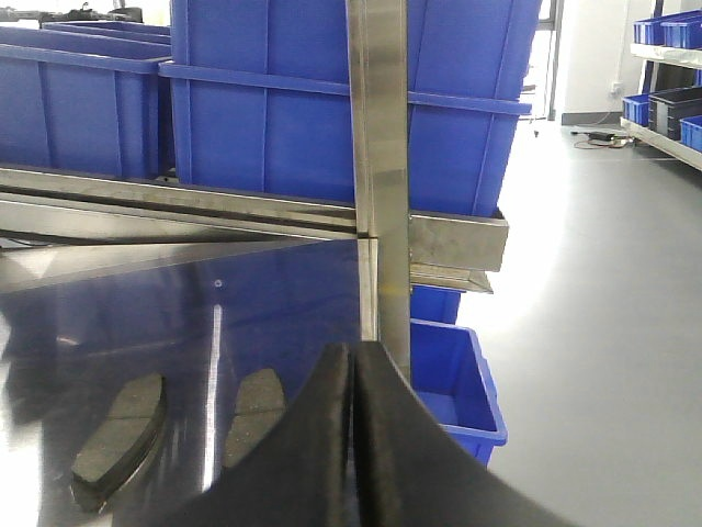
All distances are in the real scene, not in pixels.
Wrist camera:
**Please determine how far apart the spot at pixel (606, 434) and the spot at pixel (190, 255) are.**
About 1.3 metres

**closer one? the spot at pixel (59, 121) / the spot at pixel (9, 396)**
The spot at pixel (9, 396)

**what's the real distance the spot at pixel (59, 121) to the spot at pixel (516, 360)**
About 1.5 metres

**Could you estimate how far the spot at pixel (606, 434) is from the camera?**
About 1.5 metres

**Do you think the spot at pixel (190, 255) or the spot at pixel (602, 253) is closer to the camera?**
The spot at pixel (190, 255)

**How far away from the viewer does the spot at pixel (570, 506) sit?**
About 1.3 metres

